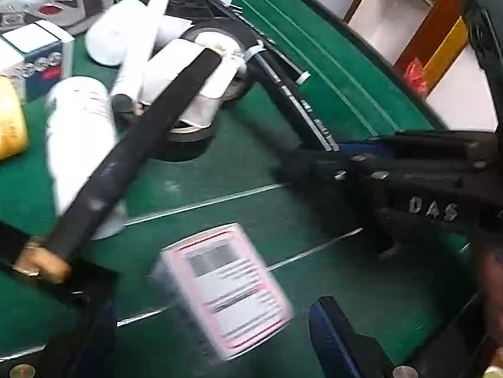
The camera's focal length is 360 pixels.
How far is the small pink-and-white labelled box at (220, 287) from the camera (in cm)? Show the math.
Actual size ≈ 4.8 cm
Edges: (187, 237), (258, 345)
Size in the image = √((258 - 187)² + (345 - 237)²) = 129 px
Distance from the camera = focal length × actual size / size in the image = 360 × 4.8 / 129 = 13.4 cm
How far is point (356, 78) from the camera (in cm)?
35.8
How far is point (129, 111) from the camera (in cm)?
19.0
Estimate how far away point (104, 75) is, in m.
0.235
